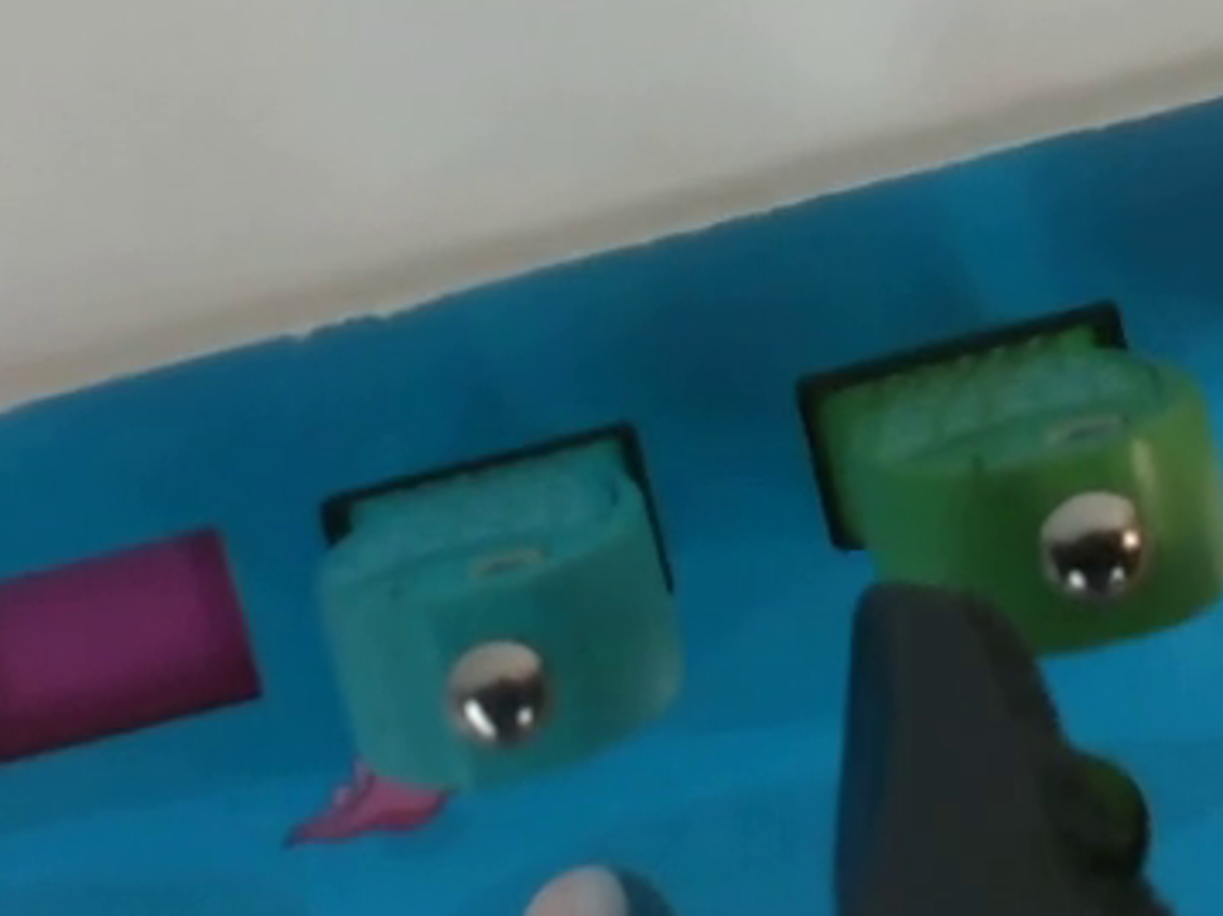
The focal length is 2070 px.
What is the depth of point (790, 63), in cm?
16.8
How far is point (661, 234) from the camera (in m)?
0.17
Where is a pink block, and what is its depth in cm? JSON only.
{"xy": [124, 640], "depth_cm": 16.6}
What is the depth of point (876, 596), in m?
0.11
